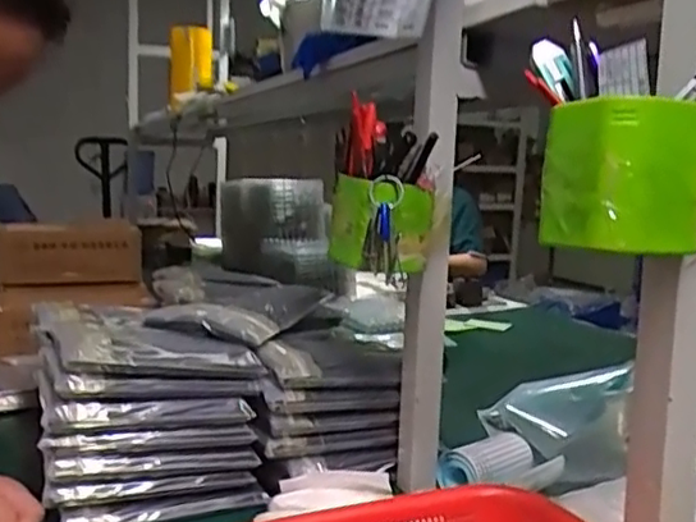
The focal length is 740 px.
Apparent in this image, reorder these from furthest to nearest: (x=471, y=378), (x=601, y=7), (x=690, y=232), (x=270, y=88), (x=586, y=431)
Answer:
(x=471, y=378) > (x=270, y=88) > (x=586, y=431) > (x=601, y=7) > (x=690, y=232)

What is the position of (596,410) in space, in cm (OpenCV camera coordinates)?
(27.6, 16.6, 82.5)

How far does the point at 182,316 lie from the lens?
0.794 m

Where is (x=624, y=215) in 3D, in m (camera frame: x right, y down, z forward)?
(0.144, -0.024, 0.387)

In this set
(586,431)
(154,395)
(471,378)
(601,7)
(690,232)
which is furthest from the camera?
(471,378)

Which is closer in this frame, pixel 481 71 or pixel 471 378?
pixel 481 71

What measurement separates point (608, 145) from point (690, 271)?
4.03 inches

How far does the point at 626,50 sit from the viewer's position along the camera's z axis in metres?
0.443

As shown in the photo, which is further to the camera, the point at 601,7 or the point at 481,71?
the point at 481,71

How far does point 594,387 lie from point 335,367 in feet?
1.007

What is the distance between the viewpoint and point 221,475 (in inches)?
27.74

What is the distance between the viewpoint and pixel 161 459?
26.95 inches

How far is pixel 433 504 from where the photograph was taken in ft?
1.813

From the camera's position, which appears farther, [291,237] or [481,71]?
[291,237]

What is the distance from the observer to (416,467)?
77.2 cm

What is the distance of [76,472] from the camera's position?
25.81 inches

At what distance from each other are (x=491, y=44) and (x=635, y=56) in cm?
28.4

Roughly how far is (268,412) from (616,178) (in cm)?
43.4

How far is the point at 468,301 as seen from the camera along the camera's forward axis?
6.175ft

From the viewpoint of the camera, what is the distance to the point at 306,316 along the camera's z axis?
2.872 ft

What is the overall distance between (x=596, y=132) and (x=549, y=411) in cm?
55.8

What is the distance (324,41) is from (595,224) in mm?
603

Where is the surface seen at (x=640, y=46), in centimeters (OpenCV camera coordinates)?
(17.0, -12.5, 43.3)
